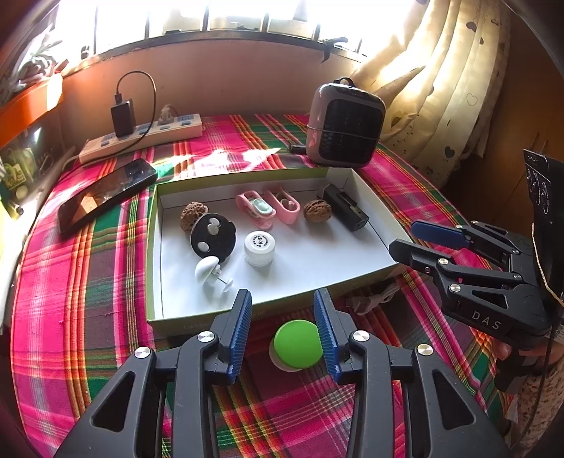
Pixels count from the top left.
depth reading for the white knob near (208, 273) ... 15.5 centimetres.
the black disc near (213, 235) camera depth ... 18.2 centimetres.
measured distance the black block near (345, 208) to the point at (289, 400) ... 19.6 centimetres.
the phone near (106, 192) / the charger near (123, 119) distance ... 17.2 centimetres.
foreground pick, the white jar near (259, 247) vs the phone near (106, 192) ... The white jar.
